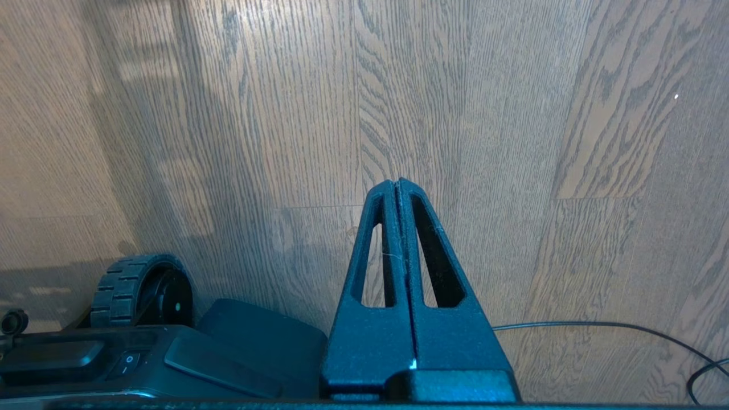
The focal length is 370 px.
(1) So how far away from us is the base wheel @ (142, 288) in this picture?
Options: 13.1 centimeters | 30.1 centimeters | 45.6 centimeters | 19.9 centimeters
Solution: 45.6 centimeters
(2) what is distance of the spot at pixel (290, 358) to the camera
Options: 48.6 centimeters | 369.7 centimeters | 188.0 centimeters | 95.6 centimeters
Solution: 48.6 centimeters
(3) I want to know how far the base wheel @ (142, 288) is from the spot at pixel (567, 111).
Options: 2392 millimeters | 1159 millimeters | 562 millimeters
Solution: 562 millimeters
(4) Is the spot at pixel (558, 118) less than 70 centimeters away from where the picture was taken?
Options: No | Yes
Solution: Yes
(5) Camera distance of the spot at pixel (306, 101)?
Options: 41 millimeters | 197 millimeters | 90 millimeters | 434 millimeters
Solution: 434 millimeters
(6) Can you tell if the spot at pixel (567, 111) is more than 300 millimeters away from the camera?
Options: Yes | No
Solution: Yes
